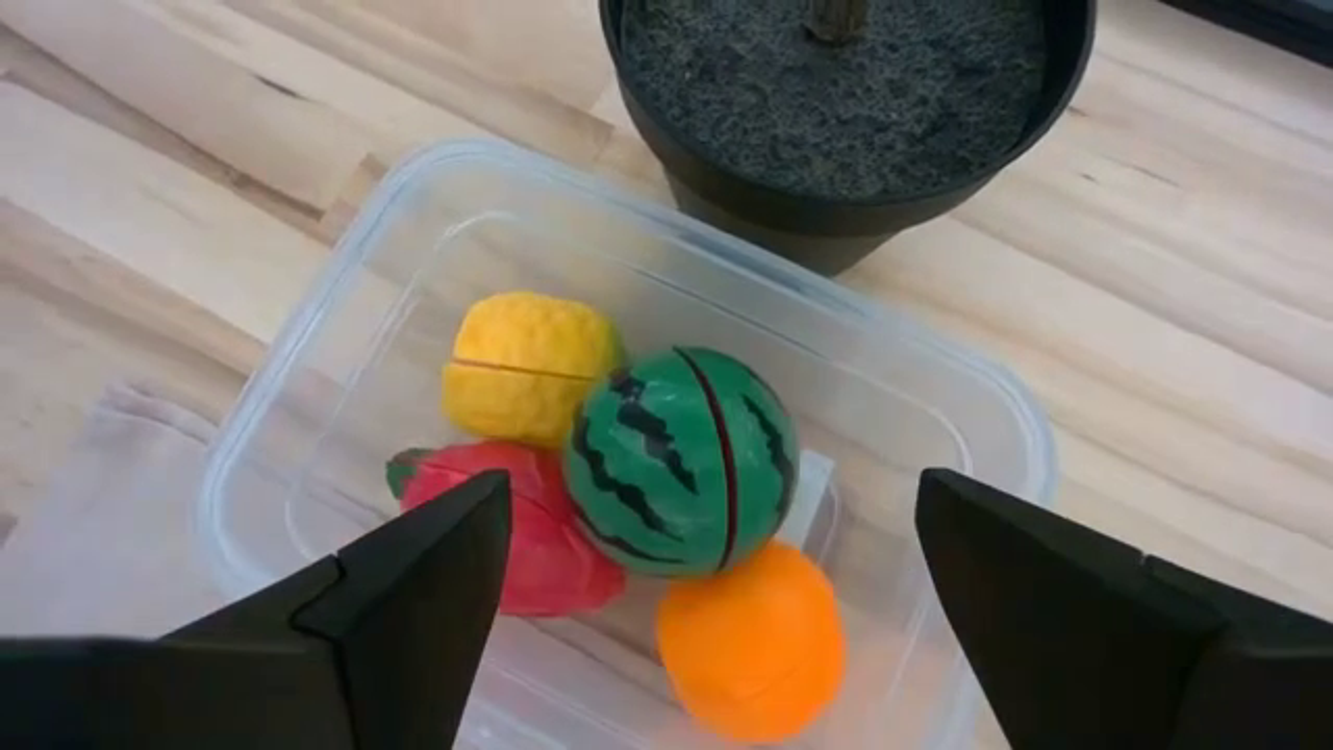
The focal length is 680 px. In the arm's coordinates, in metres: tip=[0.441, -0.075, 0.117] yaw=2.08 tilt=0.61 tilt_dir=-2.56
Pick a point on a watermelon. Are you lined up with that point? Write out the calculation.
Watermelon: at (682, 459)
Spot straight below the gripper: (718, 513)
Error right in the image ≈ -0.008 m
Error up in the image ≈ 0.012 m
Image right, in the arm's axes = (cos(yaw), sin(yaw)) = (cos(2.08), sin(2.08)) = (-0.487, 0.873)
Image up, in the arm's axes = (-sin(yaw), cos(yaw)) = (-0.873, -0.487)
Move = error right × image right + error up × image up = -0.008 × (-0.487, 0.873) + 0.012 × (-0.873, -0.487) = (-0.007, -0.013) m
New position = tip + move = (0.441, -0.075) + (-0.007, -0.013) = (0.434, -0.088) m
Length of the move = √((-0.007)² + (-0.013)²) = 0.015 m
Lined up (within 0.02 m)? 0.015 < 0.02, so yes
